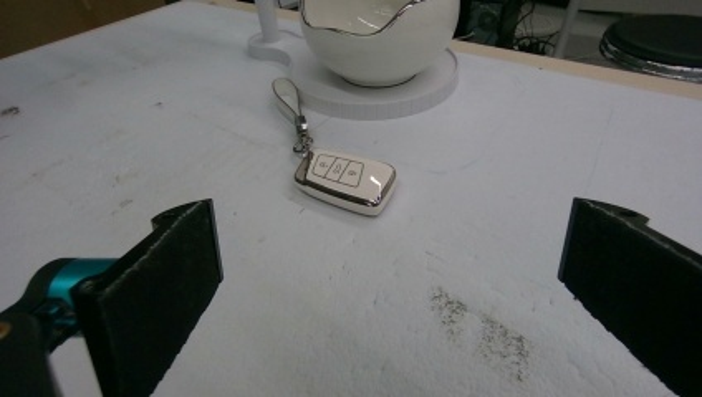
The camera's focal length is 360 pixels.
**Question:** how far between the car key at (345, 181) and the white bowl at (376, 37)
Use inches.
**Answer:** 4.5 inches

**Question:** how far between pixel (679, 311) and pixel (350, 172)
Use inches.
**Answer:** 7.1 inches

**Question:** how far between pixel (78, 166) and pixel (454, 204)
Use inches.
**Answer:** 11.4 inches

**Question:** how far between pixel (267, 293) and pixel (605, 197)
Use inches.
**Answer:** 8.4 inches

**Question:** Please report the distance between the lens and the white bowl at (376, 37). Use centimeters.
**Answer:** 26.2 centimeters

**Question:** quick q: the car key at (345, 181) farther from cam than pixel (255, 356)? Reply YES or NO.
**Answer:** YES

